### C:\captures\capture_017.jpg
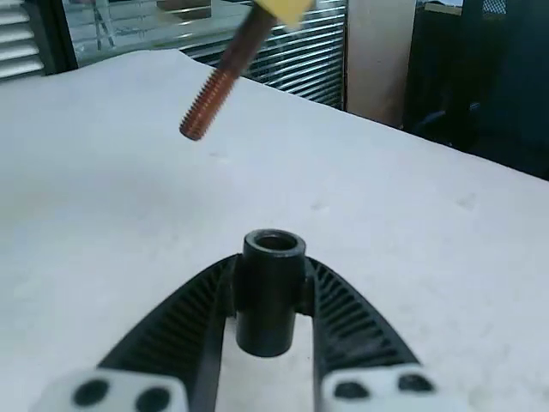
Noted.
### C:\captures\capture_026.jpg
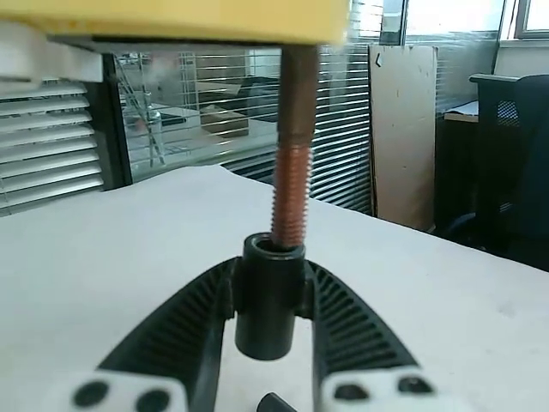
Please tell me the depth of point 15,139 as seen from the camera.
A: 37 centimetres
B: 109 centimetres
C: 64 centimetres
C
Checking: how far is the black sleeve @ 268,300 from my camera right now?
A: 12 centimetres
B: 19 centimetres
A
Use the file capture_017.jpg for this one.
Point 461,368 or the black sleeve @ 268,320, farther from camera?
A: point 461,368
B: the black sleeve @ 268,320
A
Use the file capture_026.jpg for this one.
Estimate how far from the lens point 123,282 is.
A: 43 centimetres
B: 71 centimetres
A
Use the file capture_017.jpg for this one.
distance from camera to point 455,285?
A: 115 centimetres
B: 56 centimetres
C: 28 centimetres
C
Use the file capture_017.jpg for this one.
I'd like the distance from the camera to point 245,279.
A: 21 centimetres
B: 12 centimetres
B
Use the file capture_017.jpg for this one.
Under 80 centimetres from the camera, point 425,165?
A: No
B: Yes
B
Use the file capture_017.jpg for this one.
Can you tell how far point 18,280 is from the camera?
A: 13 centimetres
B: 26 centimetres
B
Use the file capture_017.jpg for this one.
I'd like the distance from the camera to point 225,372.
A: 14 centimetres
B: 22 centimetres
B
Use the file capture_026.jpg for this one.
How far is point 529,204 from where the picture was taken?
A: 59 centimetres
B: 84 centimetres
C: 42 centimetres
A
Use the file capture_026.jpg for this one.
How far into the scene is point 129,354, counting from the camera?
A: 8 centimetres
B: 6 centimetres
A
